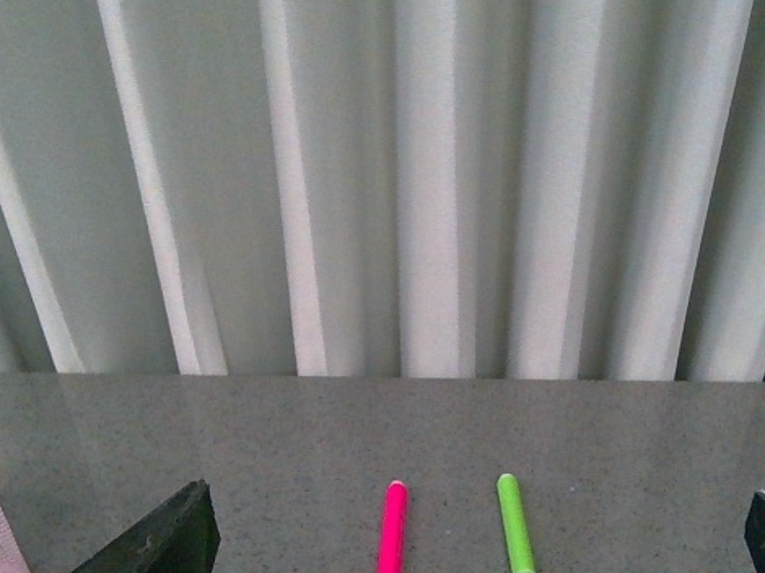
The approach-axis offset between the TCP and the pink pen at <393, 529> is 26cm.
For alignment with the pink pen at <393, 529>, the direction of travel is left.
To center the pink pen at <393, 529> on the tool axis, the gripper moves 3cm left and 26cm down.
